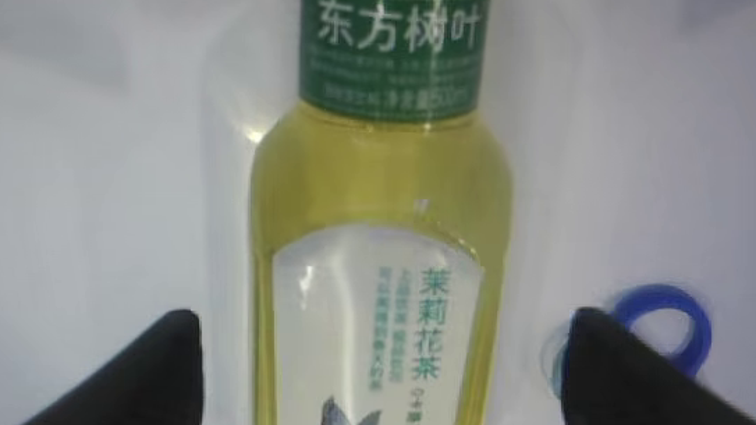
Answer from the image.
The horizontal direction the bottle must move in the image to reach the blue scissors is right.
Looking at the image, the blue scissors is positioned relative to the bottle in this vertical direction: down.
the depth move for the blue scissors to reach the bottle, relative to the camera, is closer
